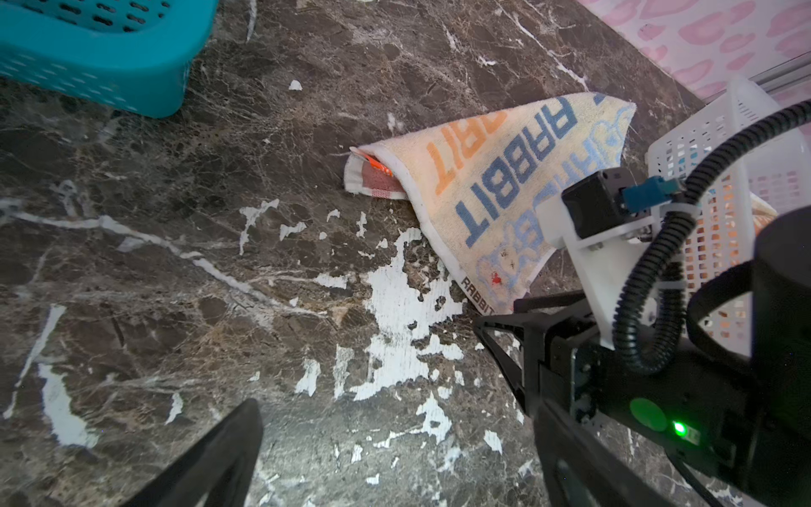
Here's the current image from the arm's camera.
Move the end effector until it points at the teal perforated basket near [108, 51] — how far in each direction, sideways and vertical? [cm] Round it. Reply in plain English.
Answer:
10 cm left and 10 cm up, then it's aligned.
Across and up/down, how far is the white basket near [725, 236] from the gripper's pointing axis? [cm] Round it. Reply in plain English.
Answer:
To line the gripper up with the white basket near [725, 236] in its own frame, it should move 38 cm right and 4 cm down.
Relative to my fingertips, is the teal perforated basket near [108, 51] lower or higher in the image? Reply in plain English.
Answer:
The teal perforated basket near [108, 51] is higher in the image.
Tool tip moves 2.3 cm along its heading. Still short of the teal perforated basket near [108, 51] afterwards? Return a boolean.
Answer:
True
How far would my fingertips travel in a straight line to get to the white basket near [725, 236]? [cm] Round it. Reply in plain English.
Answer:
I estimate 45 cm.
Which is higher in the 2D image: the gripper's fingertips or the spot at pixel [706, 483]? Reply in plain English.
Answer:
The gripper's fingertips are higher in the 2D image.
